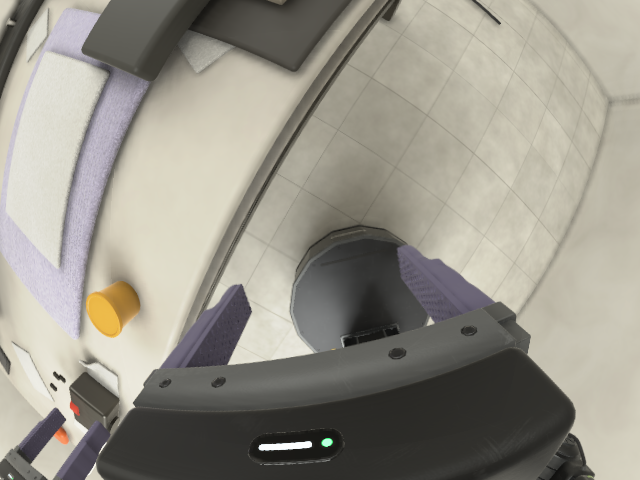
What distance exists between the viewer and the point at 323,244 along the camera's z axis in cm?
102.6

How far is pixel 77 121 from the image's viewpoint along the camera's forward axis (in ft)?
1.003

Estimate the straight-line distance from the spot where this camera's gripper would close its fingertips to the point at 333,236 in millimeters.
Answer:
856

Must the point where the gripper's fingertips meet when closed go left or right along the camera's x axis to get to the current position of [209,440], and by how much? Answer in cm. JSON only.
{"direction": "left", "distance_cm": 2.5}

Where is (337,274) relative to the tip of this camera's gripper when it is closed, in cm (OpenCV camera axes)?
(6.3, 9.8, 79.3)

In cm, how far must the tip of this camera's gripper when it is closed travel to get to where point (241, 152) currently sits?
27.0

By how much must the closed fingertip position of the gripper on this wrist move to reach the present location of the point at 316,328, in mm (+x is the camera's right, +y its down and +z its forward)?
(-15, 325, 848)

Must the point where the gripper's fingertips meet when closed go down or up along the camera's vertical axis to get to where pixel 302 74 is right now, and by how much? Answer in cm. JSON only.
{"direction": "up", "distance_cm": 27.3}

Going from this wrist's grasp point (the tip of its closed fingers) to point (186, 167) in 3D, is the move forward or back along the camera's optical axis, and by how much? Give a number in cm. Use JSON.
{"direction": "forward", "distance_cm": 18.9}

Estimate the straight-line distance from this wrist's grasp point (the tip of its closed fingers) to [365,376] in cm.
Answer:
12.6

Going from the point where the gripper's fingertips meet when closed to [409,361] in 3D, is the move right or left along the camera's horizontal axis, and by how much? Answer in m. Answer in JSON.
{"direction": "right", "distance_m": 0.021}

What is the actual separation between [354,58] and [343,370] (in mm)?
1277

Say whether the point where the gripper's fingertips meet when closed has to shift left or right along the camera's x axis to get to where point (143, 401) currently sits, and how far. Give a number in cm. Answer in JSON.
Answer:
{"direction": "left", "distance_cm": 5.4}

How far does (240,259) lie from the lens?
4.021ft

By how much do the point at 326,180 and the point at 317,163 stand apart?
0.084 metres

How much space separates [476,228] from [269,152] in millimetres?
1167

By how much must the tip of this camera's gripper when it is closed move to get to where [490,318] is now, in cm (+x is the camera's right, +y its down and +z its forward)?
(4.7, -0.7, -12.1)

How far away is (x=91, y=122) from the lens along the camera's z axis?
0.320 meters

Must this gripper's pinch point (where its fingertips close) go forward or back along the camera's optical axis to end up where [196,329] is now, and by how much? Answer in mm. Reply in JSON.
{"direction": "back", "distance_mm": 60}

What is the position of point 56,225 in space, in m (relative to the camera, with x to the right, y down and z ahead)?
(-0.531, -0.029, 0.351)
